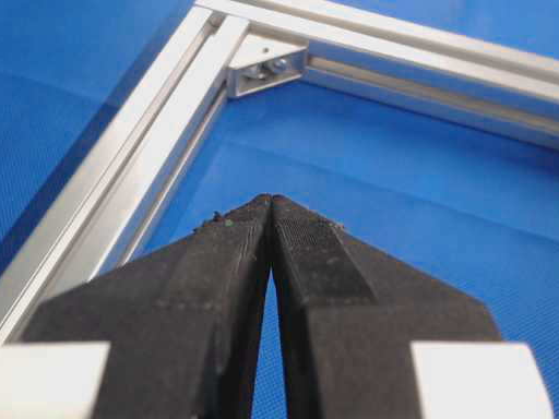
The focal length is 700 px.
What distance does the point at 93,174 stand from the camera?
0.840 feet

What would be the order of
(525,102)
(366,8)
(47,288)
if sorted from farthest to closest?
(366,8)
(525,102)
(47,288)

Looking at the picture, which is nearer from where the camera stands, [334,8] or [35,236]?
[35,236]

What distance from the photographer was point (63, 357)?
0.213 feet

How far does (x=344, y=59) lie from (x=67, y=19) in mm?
150

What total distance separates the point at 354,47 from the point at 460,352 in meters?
0.261

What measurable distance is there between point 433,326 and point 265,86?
0.269 m

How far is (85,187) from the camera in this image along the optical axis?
252 mm

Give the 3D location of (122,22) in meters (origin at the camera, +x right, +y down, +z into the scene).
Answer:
(-0.083, -0.099, 0.362)

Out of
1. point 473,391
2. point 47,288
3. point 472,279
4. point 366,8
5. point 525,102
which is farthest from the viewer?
point 366,8

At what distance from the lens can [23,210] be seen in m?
0.279

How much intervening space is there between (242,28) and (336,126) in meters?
0.062

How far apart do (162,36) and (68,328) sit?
307 millimetres

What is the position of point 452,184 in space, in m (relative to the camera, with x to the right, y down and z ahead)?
(0.076, -0.011, 0.306)

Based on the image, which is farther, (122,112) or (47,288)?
(122,112)

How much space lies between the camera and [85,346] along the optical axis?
0.066 m

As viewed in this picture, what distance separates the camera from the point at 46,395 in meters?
0.061

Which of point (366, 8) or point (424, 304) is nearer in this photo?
point (424, 304)

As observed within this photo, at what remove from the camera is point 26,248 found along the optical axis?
0.766 ft

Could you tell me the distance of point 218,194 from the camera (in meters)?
0.292

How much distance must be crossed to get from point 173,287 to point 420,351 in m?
0.029

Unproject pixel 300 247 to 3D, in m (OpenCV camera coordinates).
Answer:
(0.003, 0.005, 0.101)

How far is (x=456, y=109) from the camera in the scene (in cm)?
32.3
